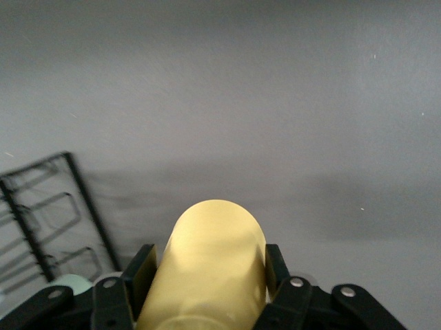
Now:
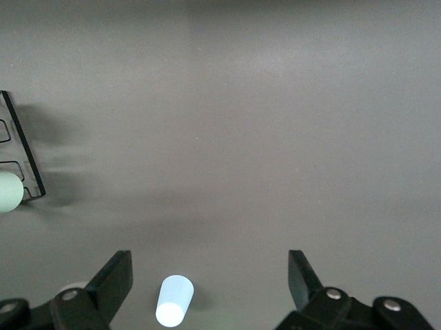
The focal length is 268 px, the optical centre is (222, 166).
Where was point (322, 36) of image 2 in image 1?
out of view
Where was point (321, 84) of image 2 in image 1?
out of view
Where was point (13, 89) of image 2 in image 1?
[75, 149]
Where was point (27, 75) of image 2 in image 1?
[92, 127]
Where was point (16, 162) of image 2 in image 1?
[88, 246]
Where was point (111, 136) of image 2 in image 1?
hidden
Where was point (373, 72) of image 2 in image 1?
out of view
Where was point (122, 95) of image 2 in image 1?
[235, 145]
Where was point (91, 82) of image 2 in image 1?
[185, 128]
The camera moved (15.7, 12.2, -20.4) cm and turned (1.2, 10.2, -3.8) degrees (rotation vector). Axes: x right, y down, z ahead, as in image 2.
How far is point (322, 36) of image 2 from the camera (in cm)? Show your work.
Same point in image 1: out of view, so can't triangulate
Estimated depth ≈ 50.1 cm
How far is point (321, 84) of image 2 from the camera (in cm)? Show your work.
Same point in image 1: out of view, so can't triangulate
Estimated depth ≈ 51.9 cm
